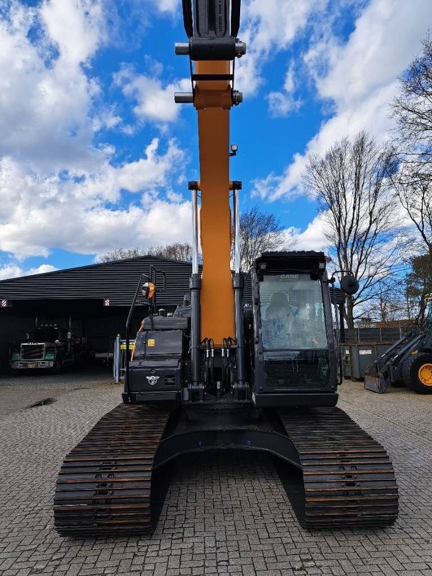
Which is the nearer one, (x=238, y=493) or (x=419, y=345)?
(x=238, y=493)

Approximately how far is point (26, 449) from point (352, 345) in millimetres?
11518

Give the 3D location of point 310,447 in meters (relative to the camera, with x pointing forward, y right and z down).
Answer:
(4.23, 0.96, 1.62)

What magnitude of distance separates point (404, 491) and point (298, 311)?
2438 millimetres

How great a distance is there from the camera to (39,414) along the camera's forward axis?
10203 millimetres

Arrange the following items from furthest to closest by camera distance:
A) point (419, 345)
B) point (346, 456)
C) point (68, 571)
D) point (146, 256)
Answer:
point (146, 256), point (419, 345), point (346, 456), point (68, 571)

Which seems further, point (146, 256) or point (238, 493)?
point (146, 256)

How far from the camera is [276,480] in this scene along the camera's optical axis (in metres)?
5.32

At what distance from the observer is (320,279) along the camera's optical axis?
4.97 metres

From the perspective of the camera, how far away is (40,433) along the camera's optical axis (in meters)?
8.16

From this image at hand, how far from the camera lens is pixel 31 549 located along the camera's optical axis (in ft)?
12.2

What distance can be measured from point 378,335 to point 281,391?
665 inches

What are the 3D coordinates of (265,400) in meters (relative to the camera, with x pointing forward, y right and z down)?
(4.61, 0.54, 1.24)

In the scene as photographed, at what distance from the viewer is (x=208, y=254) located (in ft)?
17.3

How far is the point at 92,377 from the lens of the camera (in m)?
18.8

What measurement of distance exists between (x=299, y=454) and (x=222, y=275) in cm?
226

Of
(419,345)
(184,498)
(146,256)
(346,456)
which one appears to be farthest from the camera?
(146,256)

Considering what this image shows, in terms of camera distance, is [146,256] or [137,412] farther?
[146,256]

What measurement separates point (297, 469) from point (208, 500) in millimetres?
1199

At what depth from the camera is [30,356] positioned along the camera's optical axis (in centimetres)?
1894

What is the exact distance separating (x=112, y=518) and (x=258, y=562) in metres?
1.34

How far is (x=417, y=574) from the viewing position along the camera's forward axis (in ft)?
10.6

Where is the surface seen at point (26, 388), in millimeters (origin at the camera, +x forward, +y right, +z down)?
(15031, -6841, 3639)
